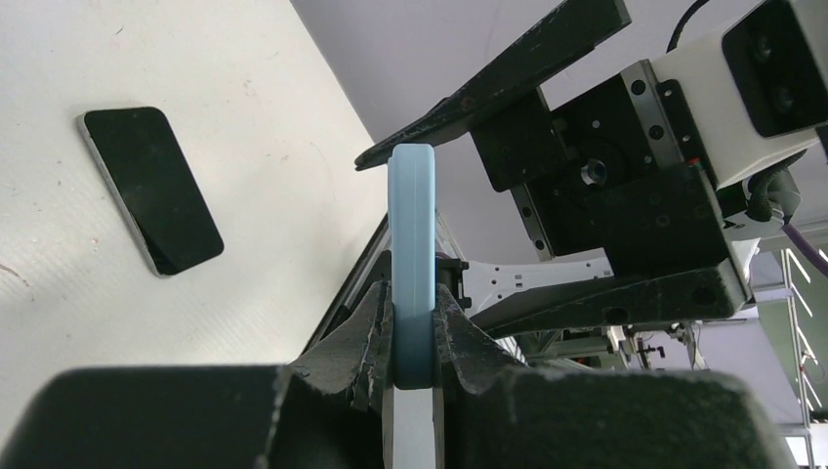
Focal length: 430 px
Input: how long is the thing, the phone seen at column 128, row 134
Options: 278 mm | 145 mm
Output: 145 mm
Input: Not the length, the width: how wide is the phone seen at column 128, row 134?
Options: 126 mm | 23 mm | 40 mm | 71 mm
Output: 71 mm
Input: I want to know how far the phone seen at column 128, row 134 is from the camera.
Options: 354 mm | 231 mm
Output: 354 mm
